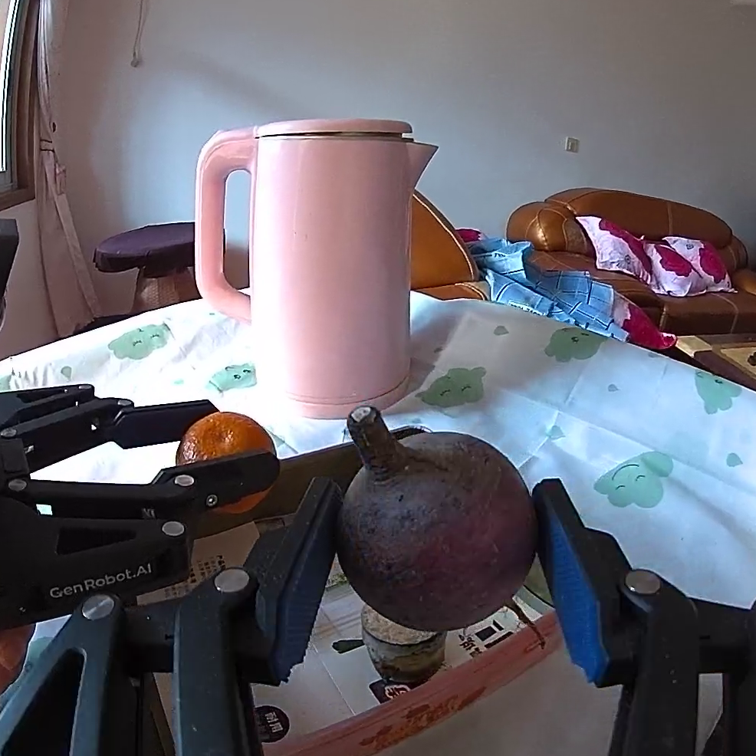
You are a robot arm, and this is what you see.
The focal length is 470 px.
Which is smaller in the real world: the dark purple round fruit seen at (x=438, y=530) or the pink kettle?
the dark purple round fruit
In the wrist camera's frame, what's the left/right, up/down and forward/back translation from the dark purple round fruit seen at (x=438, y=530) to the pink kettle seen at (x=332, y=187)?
7.0 centimetres to the left, 15.5 centimetres up, 20.8 centimetres forward
